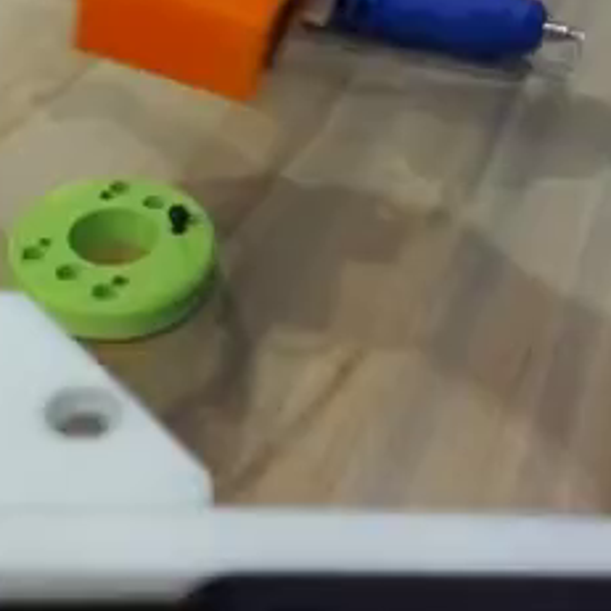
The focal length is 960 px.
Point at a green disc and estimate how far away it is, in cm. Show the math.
Pixel: (112, 242)
Endpoints: (9, 260), (215, 260)
Apparent span = 215 − 9 = 206 px
Physical span ≈ 8.6 cm
Distance from the camera = focal length × physical span / apparent span = 960 × 8.6 / 206 = 40.1 cm
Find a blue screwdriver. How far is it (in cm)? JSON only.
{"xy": [464, 17], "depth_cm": 56.4}
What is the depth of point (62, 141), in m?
0.504
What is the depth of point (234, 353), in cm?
38.7
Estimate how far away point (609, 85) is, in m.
0.562
